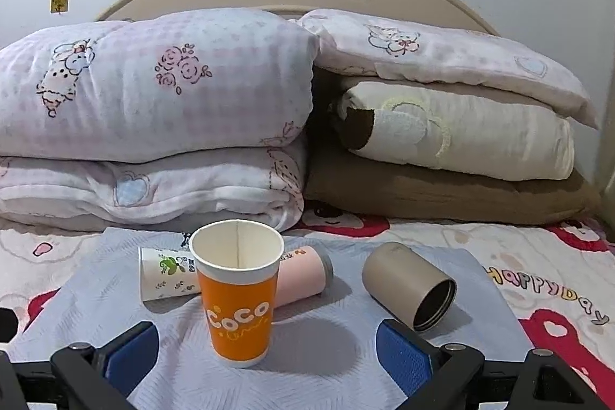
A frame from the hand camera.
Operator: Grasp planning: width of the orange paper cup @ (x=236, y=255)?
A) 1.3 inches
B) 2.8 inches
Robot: B) 2.8 inches
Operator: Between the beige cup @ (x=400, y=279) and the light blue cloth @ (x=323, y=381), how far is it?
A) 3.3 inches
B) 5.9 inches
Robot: B) 5.9 inches
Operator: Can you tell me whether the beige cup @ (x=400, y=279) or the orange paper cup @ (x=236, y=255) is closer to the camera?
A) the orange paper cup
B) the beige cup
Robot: A) the orange paper cup
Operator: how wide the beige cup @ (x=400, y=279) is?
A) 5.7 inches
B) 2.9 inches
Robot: B) 2.9 inches
